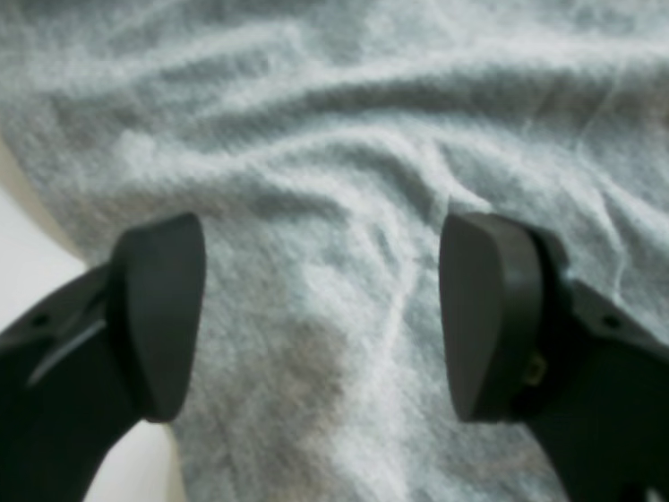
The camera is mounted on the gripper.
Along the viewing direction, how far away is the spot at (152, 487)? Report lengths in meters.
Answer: Around 0.154 m
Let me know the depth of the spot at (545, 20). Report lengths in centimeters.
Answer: Around 16.2 cm
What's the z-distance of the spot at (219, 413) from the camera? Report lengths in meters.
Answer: Around 0.152 m
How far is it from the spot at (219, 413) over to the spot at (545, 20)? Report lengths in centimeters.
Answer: Around 16.5 cm
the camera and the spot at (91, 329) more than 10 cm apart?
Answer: No
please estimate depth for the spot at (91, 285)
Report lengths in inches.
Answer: Around 3.2 in
